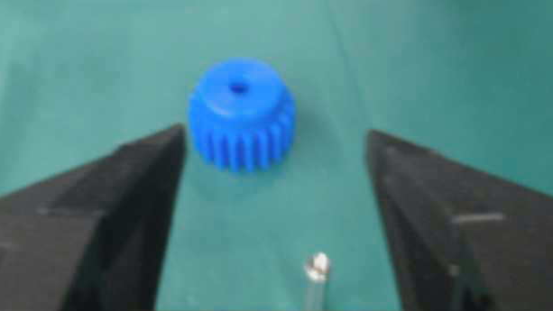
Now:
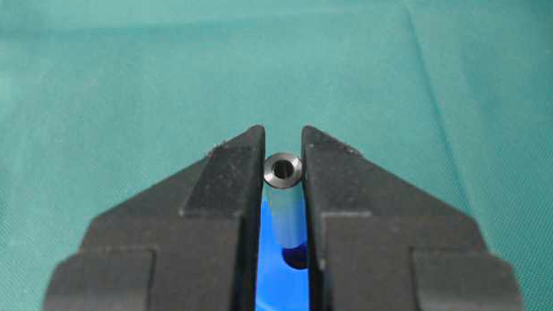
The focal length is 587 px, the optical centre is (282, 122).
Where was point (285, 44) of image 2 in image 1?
[235, 3]
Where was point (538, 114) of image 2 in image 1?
[408, 38]
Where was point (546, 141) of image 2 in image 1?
[413, 52]
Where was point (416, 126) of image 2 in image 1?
[325, 46]
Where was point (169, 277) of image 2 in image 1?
on the gripper
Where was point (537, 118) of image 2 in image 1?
[408, 40]
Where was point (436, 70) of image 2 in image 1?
[340, 16]
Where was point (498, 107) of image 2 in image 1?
[382, 35]
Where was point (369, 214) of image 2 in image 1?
on the gripper
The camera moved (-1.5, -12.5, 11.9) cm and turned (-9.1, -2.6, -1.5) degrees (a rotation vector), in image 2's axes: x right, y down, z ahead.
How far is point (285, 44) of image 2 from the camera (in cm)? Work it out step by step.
Match in image 1: (235, 3)
Lens distortion: small
Without the rotation = (235, 3) rotated by (9.1, 2.6, 1.5) degrees = (265, -99)
Parallax in y = -99 − 44 = -143 px
Pixels from centre = -99 − 122 = -221 px
Depth = (focal length × move down − pixels from centre × move ahead) ÷ parallax = (587 × (-12.5) − (-221) × 11.9) ÷ (-143) = (-7337.5 − (-2629.9)) ÷ (-143) = -4707.6 ÷ (-143) = 32.9 cm
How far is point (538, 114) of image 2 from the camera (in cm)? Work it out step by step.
Match in image 1: (408, 38)
Lens distortion: small
Without the rotation = (408, 38) rotated by (9.1, 2.6, 1.5) degrees = (445, -58)
Parallax in y = -58 − 114 = -172 px
Pixels from centre = -58 − 122 = -180 px
Depth = (focal length × move down − pixels from centre × move ahead) ÷ parallax = (587 × (-12.5) − (-180) × 11.9) ÷ (-172) = (-7337.5 − (-2142)) ÷ (-172) = -5195.5 ÷ (-172) = 30.2 cm
